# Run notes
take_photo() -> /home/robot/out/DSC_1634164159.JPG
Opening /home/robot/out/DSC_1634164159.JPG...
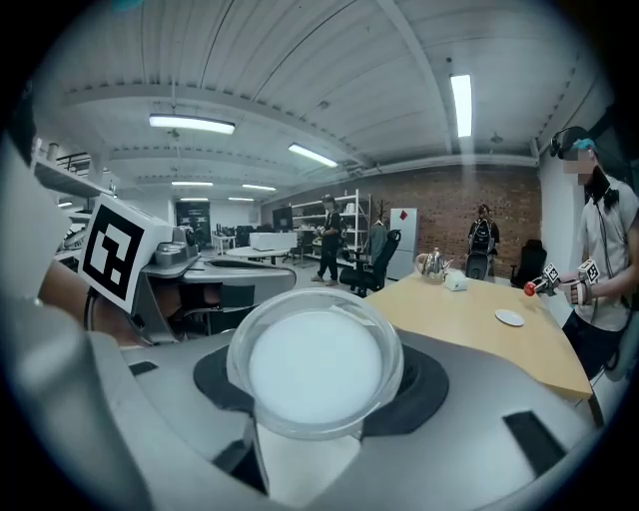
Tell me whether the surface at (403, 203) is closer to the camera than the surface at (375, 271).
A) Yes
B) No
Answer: B
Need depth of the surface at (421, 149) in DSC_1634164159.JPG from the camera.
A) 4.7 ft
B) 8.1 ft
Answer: B
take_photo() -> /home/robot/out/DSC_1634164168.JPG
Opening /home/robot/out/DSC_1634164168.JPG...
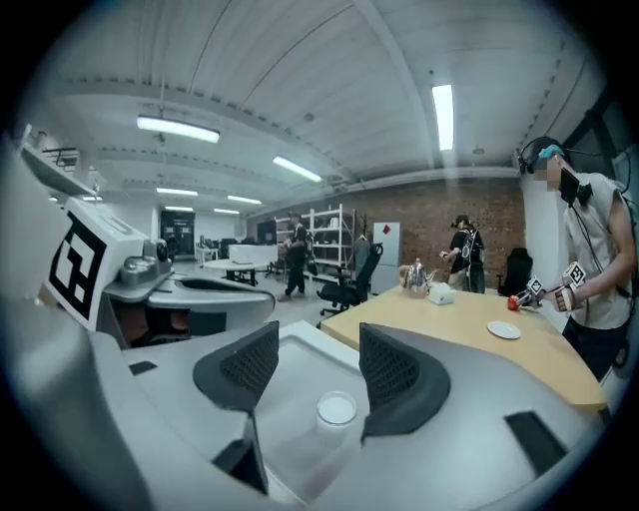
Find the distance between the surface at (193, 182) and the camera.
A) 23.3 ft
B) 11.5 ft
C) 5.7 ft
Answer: B
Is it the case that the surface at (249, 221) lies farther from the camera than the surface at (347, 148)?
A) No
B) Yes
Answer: B
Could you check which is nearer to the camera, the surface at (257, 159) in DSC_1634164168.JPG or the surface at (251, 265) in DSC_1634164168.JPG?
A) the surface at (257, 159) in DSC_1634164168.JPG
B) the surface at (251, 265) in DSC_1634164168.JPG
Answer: B
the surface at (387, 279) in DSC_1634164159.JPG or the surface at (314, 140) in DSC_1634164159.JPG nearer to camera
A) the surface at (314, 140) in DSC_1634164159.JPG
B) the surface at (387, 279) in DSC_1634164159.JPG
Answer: A
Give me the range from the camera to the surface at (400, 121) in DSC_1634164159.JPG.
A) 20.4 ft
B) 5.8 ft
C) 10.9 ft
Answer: B
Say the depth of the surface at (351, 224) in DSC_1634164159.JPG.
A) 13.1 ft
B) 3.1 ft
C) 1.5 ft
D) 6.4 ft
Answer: A
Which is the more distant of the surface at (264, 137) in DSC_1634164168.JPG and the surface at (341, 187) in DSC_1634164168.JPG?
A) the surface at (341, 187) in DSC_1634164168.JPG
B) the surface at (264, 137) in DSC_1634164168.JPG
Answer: A
